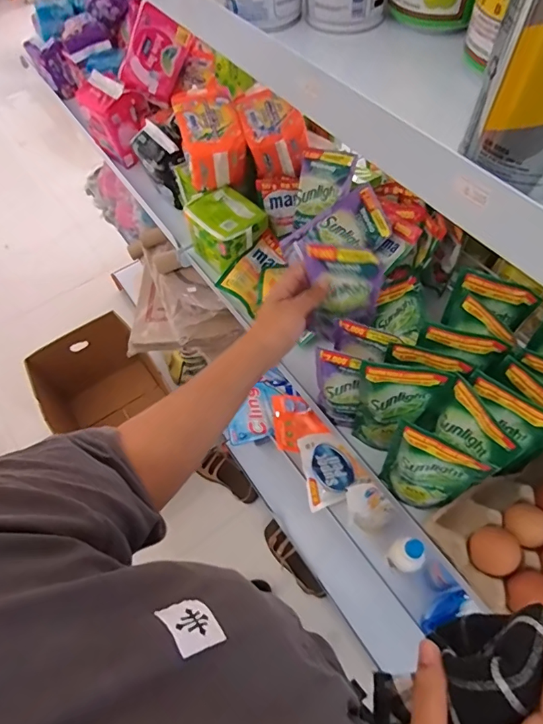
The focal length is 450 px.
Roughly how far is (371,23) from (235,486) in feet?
4.100

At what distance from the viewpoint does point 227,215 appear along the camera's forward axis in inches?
25.97

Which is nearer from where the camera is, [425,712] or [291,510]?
[425,712]

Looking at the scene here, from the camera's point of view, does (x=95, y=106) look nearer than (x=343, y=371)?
No

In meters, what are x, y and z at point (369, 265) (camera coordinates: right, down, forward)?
(0.102, -0.101, 0.468)

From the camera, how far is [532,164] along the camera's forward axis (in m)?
0.186

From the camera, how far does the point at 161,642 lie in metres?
0.217

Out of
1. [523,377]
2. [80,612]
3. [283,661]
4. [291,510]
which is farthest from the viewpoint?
[291,510]

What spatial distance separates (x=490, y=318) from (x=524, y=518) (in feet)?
0.685

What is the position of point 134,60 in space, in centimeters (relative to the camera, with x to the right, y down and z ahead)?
(-23.3, -51.0, 76.0)

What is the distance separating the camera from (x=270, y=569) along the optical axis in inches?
48.65

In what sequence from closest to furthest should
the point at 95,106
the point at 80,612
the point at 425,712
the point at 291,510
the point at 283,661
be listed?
the point at 80,612
the point at 283,661
the point at 425,712
the point at 95,106
the point at 291,510

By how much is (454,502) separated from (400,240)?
1.133ft

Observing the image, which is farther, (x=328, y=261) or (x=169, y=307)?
(x=169, y=307)

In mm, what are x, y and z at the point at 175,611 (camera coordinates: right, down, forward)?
(-51, 132, 238)

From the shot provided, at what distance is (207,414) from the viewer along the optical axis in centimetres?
44.7

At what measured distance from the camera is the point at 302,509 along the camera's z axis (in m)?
1.311

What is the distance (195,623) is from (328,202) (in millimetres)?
552

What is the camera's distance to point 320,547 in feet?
4.155

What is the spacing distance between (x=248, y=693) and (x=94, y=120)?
2.901 feet

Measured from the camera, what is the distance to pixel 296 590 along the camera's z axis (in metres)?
1.208

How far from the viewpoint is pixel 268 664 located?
0.799ft

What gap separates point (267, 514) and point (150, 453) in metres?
0.999
